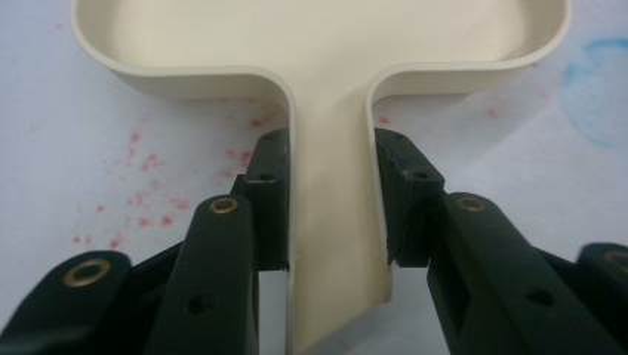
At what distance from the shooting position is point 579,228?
12.7 cm

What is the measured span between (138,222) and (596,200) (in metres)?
0.19

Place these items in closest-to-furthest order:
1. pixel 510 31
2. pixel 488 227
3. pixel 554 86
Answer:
pixel 488 227
pixel 510 31
pixel 554 86

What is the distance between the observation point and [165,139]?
0.14 m

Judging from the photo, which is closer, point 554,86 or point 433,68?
point 433,68

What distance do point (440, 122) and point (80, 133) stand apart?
0.529ft

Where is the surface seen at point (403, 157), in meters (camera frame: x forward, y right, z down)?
(0.080, 0.022, -0.005)

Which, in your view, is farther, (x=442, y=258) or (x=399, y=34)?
(x=399, y=34)

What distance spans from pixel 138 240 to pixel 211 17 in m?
0.10

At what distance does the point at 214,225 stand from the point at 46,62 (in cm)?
15.7

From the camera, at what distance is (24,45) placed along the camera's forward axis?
6.10 inches

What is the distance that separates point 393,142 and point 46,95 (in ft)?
0.53

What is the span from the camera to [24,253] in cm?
13.9

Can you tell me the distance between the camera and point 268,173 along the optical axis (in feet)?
0.24

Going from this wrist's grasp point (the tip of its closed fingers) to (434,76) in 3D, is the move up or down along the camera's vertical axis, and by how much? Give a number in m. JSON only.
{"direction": "up", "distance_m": 0.027}

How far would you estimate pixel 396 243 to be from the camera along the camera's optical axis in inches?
3.07

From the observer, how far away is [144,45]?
0.11 meters

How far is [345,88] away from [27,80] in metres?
0.15

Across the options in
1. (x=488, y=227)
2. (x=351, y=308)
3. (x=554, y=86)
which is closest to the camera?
(x=488, y=227)

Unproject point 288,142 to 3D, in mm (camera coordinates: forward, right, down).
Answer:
(91, -7, -10)

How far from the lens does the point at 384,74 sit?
9.7 centimetres

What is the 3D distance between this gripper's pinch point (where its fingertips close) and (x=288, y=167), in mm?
28

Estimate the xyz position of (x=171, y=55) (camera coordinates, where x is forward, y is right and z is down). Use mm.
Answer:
(113, -51, -43)

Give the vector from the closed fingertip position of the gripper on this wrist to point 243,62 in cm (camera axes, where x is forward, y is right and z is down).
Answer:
(0.8, -3.0, -3.7)

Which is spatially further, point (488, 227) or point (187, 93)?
point (187, 93)

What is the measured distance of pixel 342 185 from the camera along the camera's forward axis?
0.337 feet

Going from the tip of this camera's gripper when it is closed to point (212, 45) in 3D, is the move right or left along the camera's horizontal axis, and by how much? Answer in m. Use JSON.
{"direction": "left", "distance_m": 0.041}
